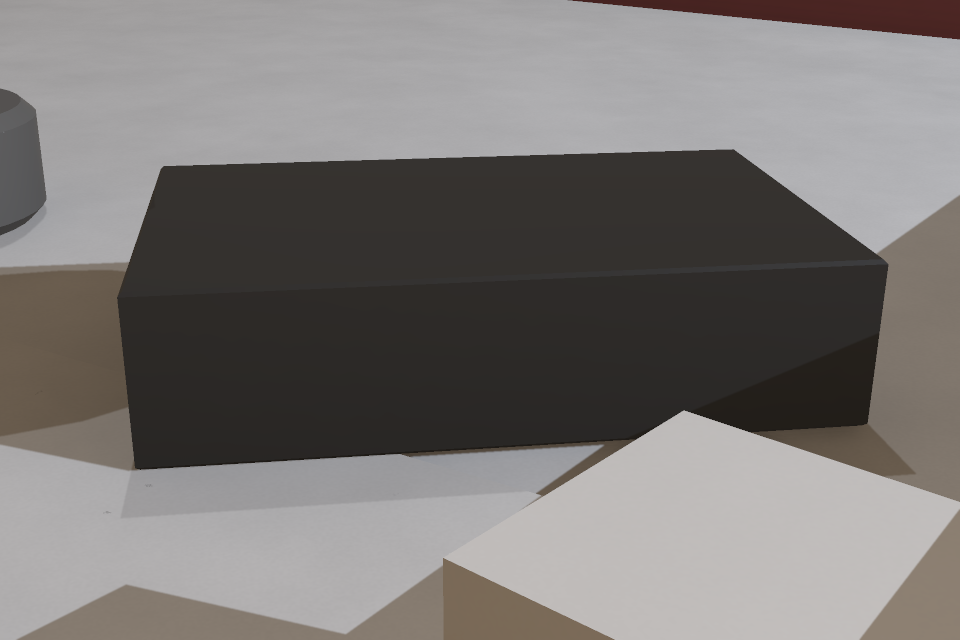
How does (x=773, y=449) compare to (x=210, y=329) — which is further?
(x=210, y=329)

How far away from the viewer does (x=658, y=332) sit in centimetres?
24.3

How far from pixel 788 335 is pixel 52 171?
0.29 metres

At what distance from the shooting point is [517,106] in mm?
550

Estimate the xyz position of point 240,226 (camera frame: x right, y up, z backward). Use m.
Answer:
(-0.049, 0.019, -0.262)

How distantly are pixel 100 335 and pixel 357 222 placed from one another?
80mm

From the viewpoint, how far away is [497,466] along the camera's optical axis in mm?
244

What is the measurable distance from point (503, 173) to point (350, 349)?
84 millimetres

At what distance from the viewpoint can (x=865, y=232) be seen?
15.15 inches

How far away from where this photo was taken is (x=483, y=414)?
0.24m

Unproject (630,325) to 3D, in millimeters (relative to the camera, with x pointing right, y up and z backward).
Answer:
(29, -1, -242)

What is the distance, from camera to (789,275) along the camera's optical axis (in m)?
0.24

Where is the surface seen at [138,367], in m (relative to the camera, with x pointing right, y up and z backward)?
(-0.062, -0.009, -0.231)

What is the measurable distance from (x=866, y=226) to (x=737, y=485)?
10.58 inches

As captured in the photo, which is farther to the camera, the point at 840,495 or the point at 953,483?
the point at 953,483

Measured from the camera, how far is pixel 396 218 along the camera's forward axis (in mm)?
268

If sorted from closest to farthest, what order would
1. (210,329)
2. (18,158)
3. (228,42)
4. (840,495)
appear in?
(840,495) → (210,329) → (18,158) → (228,42)

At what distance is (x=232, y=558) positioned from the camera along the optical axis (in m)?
0.21

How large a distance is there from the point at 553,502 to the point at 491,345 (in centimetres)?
10.2

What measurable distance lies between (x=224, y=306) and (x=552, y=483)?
69mm

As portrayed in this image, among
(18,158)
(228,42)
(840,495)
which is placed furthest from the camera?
(228,42)

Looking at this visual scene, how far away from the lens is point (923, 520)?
0.14 metres
